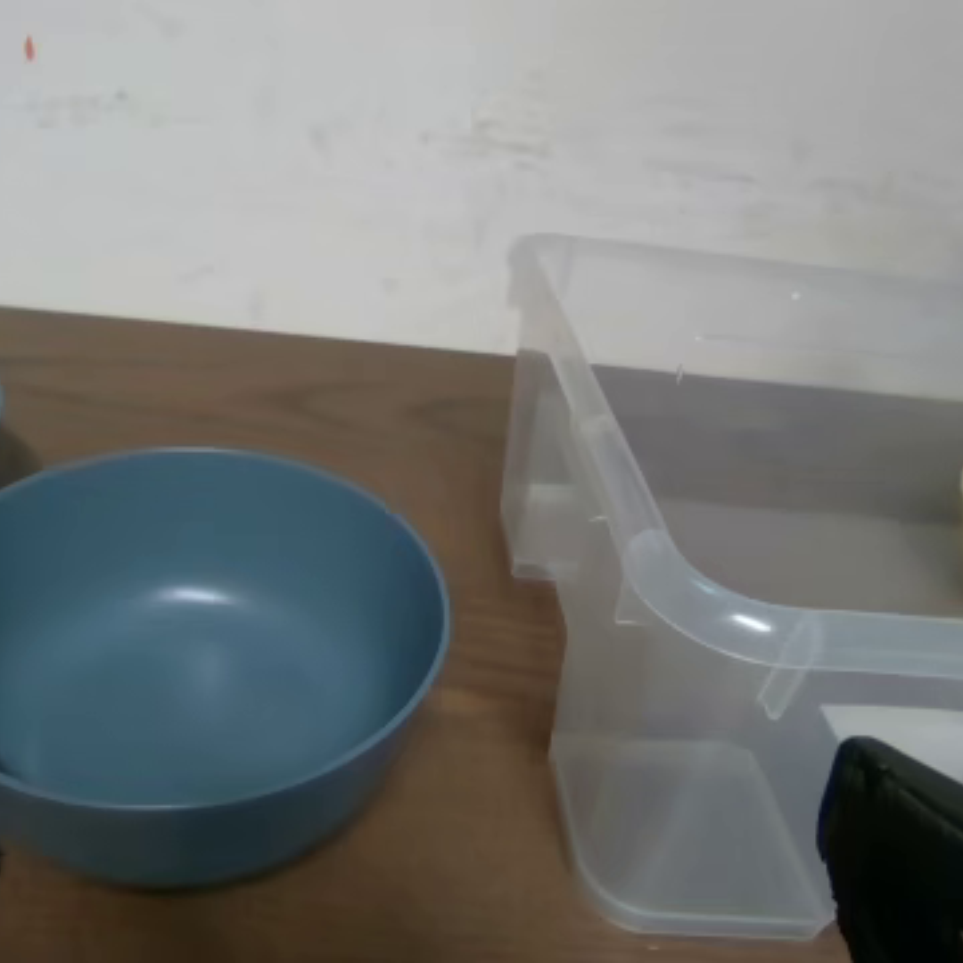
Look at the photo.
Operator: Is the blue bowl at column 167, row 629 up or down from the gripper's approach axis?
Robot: down
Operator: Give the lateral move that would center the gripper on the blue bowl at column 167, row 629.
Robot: left by 8.9 cm
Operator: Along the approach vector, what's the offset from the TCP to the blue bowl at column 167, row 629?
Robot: 21.1 cm
